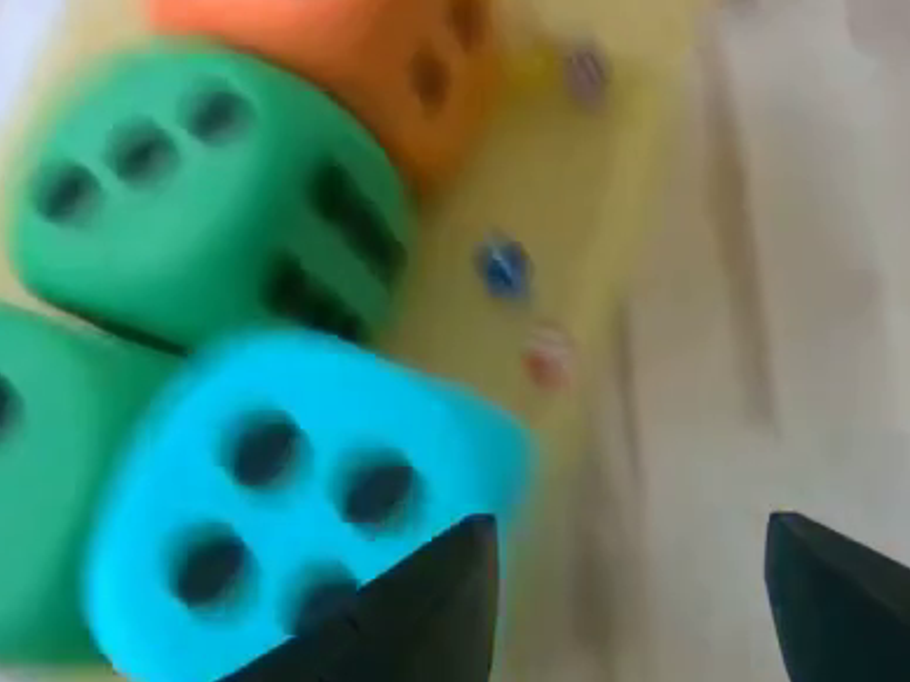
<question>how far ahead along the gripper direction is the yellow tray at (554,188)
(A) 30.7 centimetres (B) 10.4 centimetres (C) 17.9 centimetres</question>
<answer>C</answer>
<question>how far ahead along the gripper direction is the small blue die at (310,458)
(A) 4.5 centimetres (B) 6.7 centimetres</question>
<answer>A</answer>
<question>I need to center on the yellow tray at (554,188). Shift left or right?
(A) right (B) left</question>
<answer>B</answer>
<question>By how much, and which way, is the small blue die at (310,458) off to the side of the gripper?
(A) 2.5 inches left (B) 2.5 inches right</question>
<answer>A</answer>
